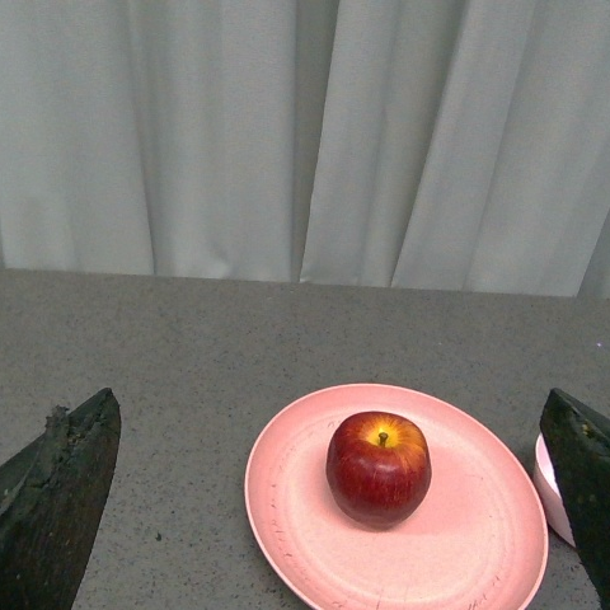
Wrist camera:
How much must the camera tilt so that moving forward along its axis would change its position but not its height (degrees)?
about 32°
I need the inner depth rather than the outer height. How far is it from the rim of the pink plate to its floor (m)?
about 0.023 m
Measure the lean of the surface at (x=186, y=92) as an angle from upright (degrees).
about 0°
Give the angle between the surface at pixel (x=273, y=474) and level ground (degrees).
about 27°
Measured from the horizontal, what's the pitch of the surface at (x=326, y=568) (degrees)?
about 3°
